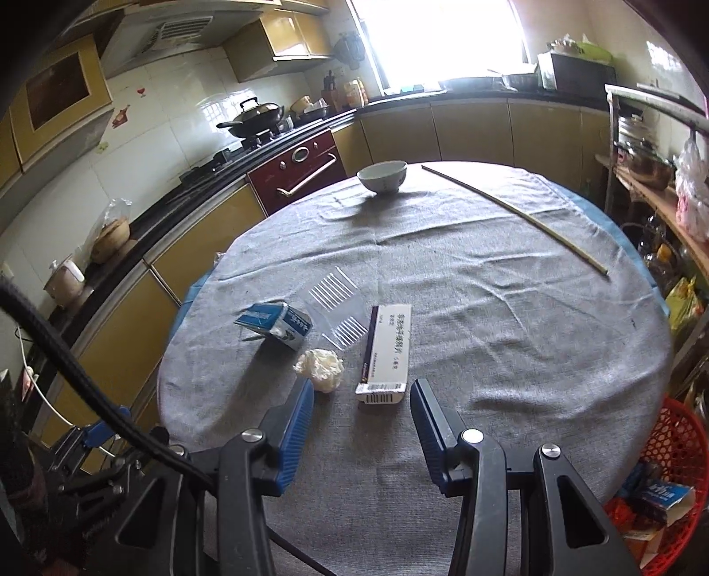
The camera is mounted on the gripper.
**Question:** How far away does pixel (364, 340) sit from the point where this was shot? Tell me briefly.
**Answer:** 30.6 cm from the camera.

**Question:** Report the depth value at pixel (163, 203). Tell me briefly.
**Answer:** Close to 91.0 cm.

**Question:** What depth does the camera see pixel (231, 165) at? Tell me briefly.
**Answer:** Estimated at 72.7 cm.

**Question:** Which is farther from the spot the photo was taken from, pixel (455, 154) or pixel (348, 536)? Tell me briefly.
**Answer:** Pixel (455, 154), it's more distant.

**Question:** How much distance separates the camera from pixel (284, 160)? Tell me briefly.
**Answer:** 86.6 cm or so.

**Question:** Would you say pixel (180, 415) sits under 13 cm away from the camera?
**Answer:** nope

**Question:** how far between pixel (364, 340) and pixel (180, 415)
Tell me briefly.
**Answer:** 27.7 cm

